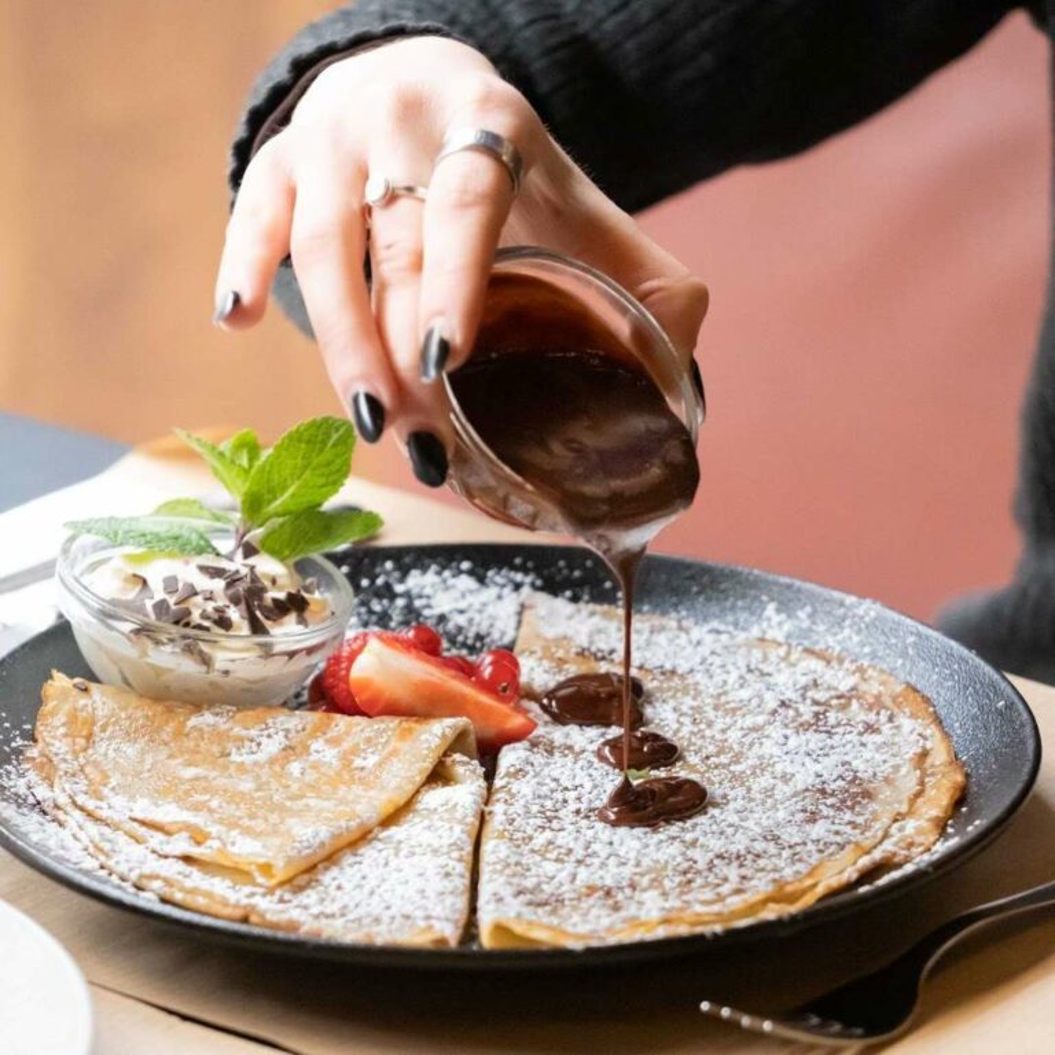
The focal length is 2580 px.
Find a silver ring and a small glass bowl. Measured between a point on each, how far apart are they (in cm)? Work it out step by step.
Silver ring: at (484, 147), depth ≈ 62.8 cm
Small glass bowl: at (193, 649), depth ≈ 66.3 cm
Gap in the image plane ≈ 14.5 cm
Depth gap = 66.3 - 62.8 = 3.5 cm
Distance = √(gap in the image plane² + depth gap²) = √(14.5² + 3.5²) = 14.9 cm
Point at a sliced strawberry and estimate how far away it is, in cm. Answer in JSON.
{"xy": [430, 693], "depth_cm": 67.3}
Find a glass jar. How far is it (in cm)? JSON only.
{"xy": [551, 323], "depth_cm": 62.6}
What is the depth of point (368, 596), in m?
0.759
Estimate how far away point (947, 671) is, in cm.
69.3
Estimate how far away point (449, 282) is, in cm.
58.8
